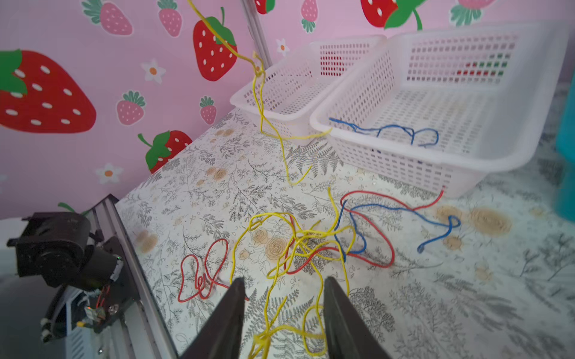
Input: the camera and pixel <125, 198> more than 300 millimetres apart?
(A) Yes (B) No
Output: A
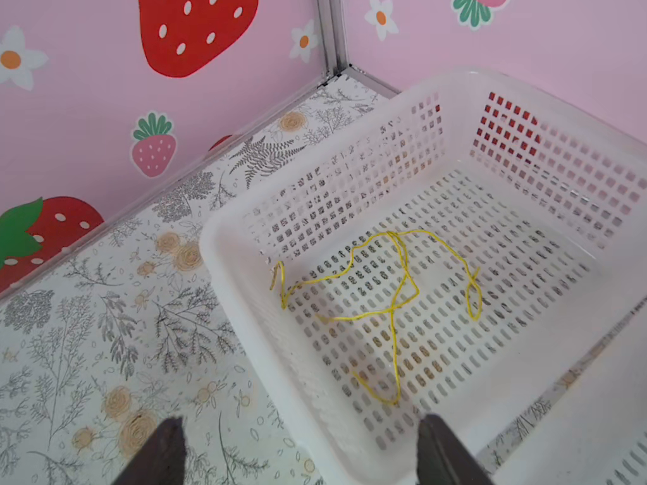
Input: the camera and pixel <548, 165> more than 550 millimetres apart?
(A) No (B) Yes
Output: A
